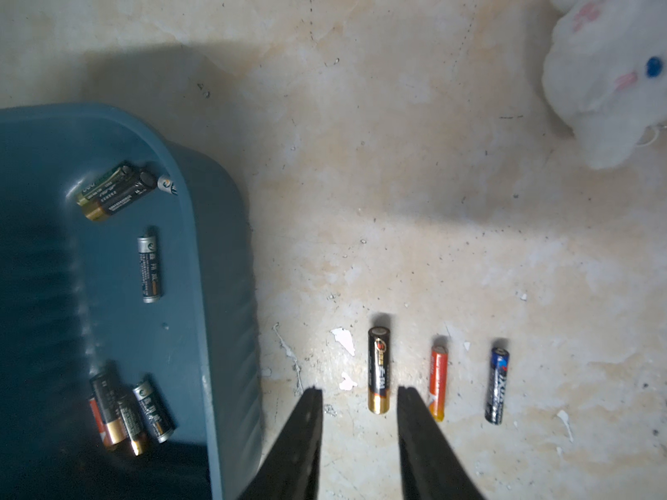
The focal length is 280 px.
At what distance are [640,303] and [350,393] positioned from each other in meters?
0.178

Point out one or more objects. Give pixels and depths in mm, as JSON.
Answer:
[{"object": "black-and-gold battery", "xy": [379, 370], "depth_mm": 171}, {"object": "white plush toy", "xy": [632, 73], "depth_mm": 108}, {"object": "dark blue battery", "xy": [497, 386], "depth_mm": 163}, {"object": "orange battery", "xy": [437, 383], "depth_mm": 170}]

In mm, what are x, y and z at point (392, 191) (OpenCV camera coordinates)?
(37, -33, 169)

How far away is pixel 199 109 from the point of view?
7.28 inches

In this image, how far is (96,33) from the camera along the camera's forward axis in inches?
7.52

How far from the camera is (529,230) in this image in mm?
157

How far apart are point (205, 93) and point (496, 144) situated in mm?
181

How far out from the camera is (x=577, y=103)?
122 mm

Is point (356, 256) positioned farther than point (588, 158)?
Yes

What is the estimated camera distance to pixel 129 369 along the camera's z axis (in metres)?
0.217

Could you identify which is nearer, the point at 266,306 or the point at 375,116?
the point at 375,116

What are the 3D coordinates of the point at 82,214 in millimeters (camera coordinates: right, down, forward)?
(-177, -24, 206)

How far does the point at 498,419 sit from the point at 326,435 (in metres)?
0.112

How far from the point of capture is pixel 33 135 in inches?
5.77

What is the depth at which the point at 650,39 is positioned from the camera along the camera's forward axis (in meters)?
0.104

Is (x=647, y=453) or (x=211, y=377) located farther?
(x=647, y=453)

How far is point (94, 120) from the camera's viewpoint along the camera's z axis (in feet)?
0.421

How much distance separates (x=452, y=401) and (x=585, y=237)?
12.1 centimetres
